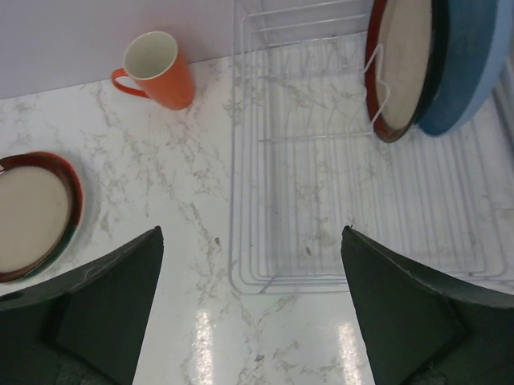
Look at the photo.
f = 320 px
Question: Tell me whether the rack at column 315, row 172 needs to go down or up in the image to reach the blue plate at column 480, row 23.
Answer: up

Question: Horizontally, does moving the gripper right lead toward the rack at column 315, row 172? Write 1 for yes and 0 for no.
Answer: 1

Question: In terms of horizontal position, does the blue plate at column 480, row 23 sit left of the gripper? Write 1 for yes and 0 for no.
Answer: 0

Question: would the rack at column 315, row 172 travel farther from the camera or closer to it on its way to the blue plate at column 480, row 23?
Answer: closer

